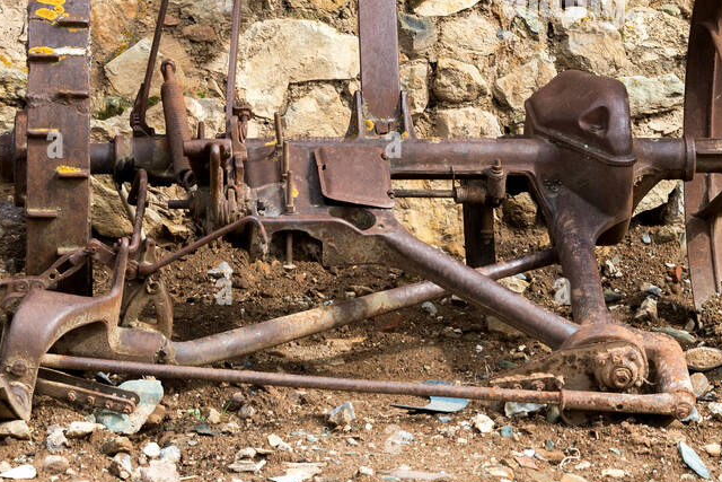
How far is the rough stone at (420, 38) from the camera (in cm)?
400.8
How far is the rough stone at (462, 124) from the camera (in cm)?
403.9
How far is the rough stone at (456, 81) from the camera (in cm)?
403.9
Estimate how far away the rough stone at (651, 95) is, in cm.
418.4
